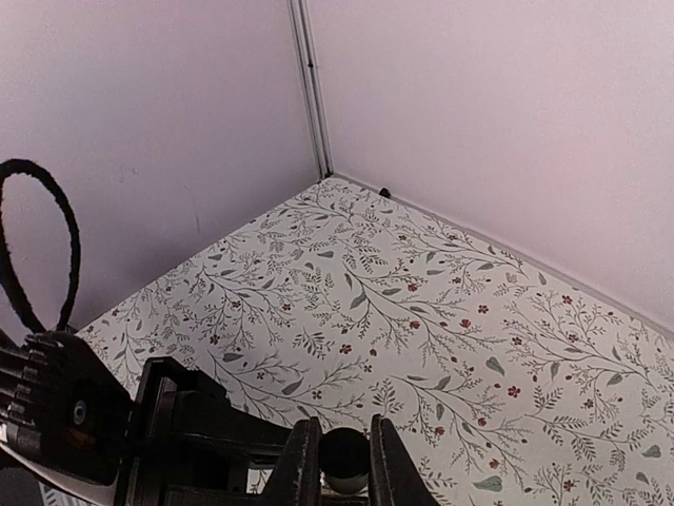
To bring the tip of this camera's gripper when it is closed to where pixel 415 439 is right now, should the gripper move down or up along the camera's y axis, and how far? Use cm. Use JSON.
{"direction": "down", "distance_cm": 16.6}

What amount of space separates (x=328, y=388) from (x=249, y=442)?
1.117 feet

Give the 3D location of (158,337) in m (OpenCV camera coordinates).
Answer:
(-0.302, 0.146, 0.540)

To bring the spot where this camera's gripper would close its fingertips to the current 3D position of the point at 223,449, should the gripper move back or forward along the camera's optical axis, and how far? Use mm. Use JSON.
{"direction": "forward", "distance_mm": 27}

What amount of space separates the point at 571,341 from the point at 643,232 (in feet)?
0.641

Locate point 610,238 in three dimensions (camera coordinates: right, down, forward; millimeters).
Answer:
(418, -19, 442)

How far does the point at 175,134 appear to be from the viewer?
63.0 centimetres

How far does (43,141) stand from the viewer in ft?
1.492

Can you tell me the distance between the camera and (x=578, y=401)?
1.176ft

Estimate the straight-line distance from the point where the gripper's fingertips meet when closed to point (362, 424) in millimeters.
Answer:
342

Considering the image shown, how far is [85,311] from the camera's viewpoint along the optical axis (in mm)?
624

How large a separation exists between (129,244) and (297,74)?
1.727 feet

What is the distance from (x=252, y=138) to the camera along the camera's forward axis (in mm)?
754

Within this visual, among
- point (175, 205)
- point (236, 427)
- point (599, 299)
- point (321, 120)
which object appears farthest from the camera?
point (321, 120)

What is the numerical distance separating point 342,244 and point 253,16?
1.674 feet

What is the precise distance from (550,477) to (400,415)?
7.82 inches

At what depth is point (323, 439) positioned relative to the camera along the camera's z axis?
0.260 ft

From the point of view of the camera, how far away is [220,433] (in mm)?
120

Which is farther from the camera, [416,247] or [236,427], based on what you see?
[416,247]

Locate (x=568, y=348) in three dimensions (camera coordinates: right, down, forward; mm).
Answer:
(323, 136, 420)

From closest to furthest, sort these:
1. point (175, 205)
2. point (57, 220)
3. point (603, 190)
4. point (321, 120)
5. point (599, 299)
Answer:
point (603, 190), point (599, 299), point (57, 220), point (175, 205), point (321, 120)

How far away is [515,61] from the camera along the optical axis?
0.425 m

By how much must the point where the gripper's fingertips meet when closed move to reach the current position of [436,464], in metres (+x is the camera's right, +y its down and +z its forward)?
(0.109, 0.186, 0.250)

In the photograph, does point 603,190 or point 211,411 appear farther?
point 603,190

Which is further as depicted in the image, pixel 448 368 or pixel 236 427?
pixel 448 368

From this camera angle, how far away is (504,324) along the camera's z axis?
47.4 cm

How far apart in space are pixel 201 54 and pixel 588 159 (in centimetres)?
69.5
